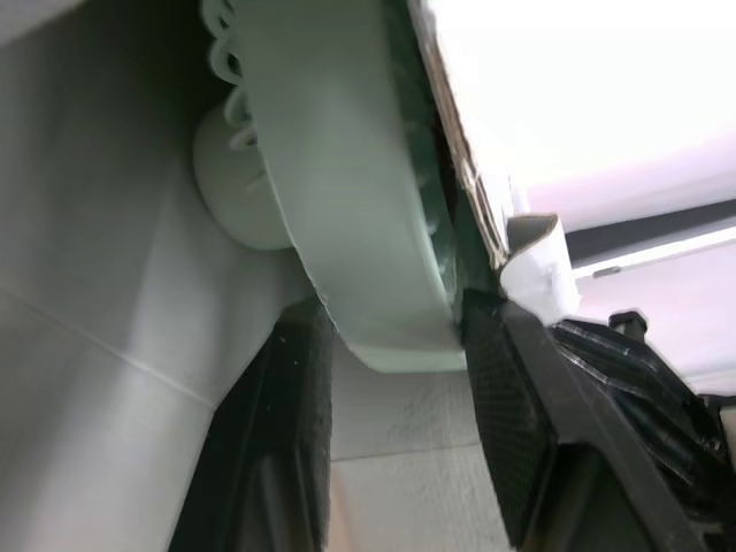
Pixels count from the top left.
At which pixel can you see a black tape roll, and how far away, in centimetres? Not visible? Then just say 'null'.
null
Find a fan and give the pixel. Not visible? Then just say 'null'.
(345, 174)
